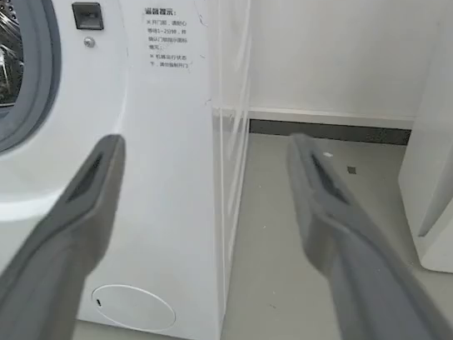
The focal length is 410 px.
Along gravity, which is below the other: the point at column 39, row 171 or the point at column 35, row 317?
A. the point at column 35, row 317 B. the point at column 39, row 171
B.
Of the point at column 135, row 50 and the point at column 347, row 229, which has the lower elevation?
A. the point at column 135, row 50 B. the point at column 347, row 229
A.
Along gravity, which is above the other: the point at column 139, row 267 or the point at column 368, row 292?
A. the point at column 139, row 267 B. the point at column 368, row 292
B.
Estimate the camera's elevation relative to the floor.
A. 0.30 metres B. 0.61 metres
B.
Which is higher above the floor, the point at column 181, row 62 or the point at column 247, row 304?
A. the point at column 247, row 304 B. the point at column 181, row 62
B.
